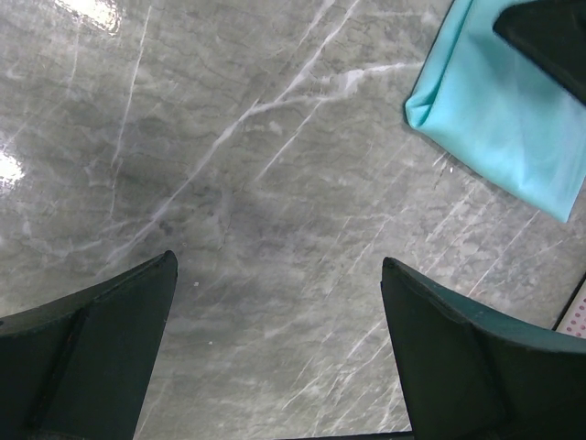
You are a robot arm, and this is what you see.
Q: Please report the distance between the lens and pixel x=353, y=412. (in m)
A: 0.328 meters
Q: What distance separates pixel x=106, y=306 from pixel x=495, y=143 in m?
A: 0.264 meters
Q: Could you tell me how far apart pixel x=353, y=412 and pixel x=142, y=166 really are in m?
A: 0.287 meters
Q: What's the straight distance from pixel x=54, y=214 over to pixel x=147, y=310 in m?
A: 0.077 meters
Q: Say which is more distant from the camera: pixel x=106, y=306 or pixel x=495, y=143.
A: pixel x=495, y=143
